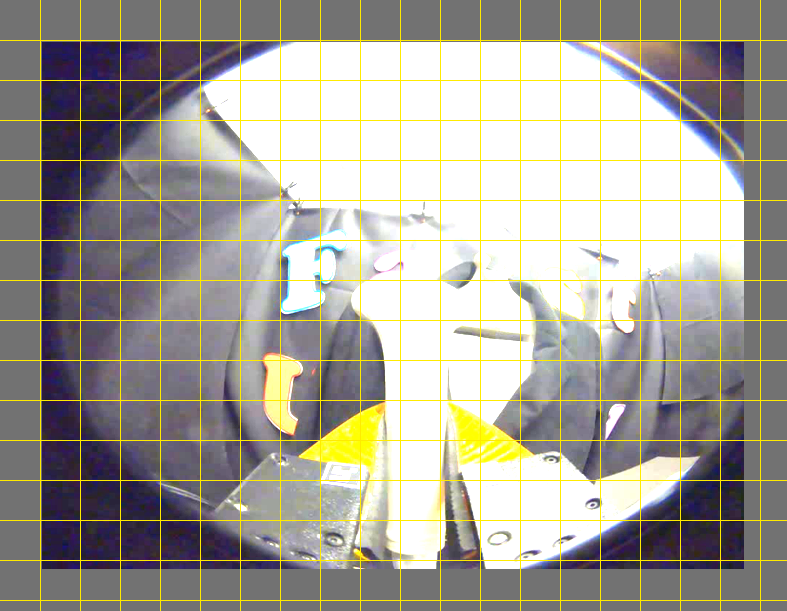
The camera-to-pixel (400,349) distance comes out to 13 centimeters.
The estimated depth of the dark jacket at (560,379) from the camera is 21 centimeters.
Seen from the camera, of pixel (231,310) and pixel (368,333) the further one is pixel (231,310).
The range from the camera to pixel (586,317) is 64 centimeters.
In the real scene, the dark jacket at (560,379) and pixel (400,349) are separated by 22 centimeters, point to point.
